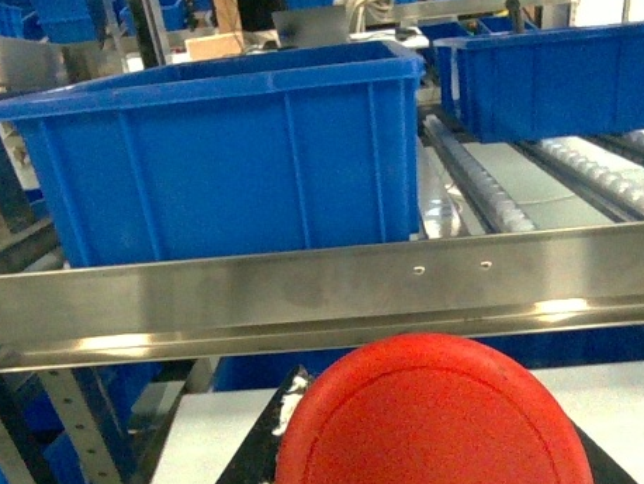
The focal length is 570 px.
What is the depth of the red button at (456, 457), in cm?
6.8
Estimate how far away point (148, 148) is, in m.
0.47
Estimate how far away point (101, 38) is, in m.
1.08
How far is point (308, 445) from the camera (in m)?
0.07
